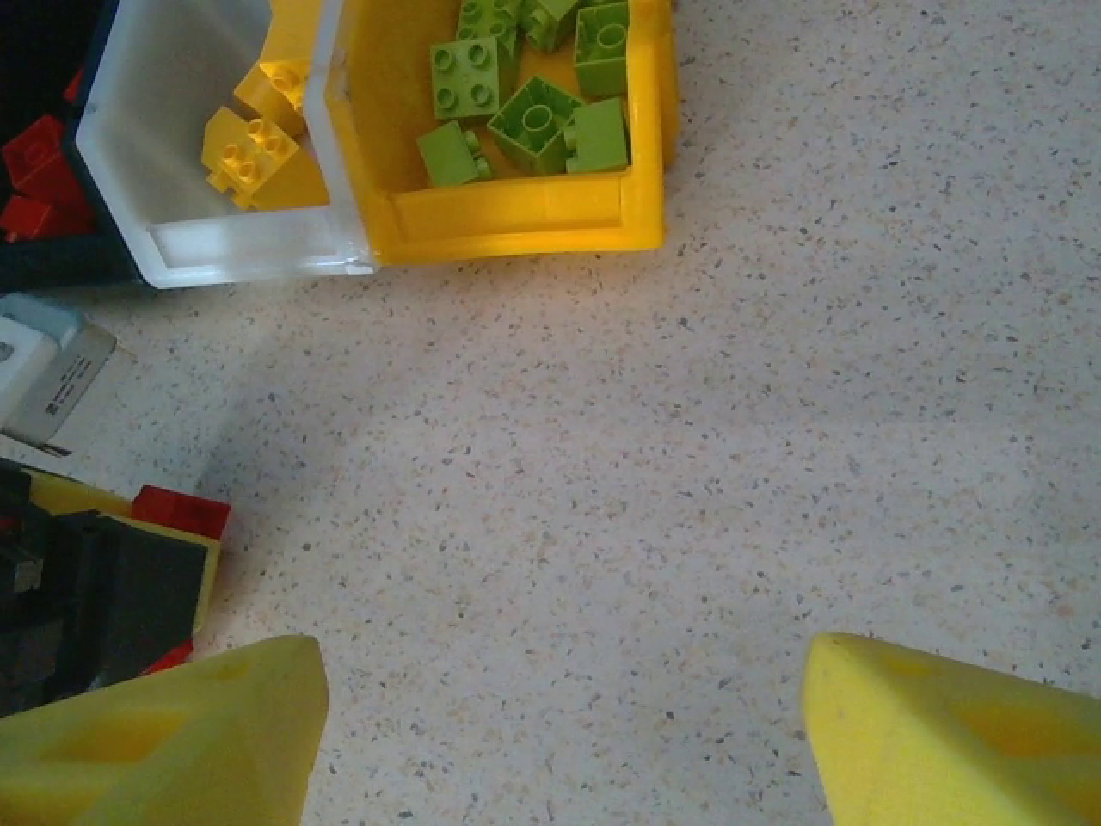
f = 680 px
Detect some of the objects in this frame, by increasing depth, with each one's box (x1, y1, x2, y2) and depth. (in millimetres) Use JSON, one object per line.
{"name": "green toy brick", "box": [564, 98, 630, 174], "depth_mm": 261}
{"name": "yellow plastic bin", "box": [322, 0, 678, 265], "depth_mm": 262}
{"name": "green toy brick", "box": [418, 122, 494, 188], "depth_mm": 276}
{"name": "yellow toy brick", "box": [256, 0, 322, 115], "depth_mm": 278}
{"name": "green toy brick", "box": [489, 76, 585, 176], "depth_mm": 281}
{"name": "green toy brick", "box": [575, 2, 630, 98], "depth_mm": 289}
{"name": "green toy brick", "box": [430, 36, 516, 122], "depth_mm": 293}
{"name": "yellow toy brick", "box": [201, 107, 329, 210], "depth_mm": 299}
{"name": "white plastic bin", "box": [76, 0, 375, 289], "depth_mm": 310}
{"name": "yellow toy brick", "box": [234, 65, 306, 139], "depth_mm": 323}
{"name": "red toy brick", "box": [2, 115, 91, 217], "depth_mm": 347}
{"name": "red toy brick", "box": [0, 196, 93, 243], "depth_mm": 350}

